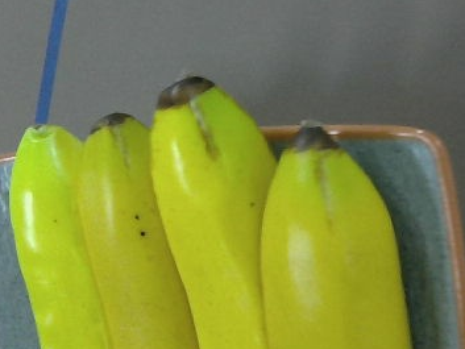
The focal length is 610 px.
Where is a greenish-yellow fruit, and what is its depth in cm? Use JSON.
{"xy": [337, 323], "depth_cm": 15.5}
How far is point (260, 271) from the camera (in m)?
0.170
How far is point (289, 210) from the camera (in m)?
0.160
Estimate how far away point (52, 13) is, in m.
0.338
